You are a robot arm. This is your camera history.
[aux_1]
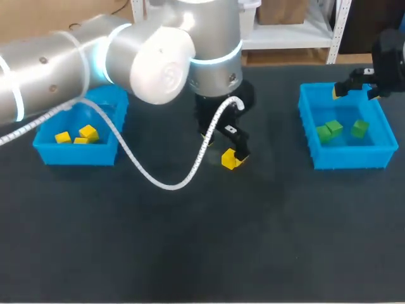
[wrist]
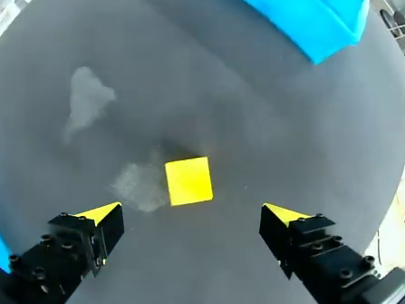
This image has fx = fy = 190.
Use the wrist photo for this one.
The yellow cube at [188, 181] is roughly 31 mm across.
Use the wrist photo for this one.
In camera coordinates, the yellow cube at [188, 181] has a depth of 130 mm.
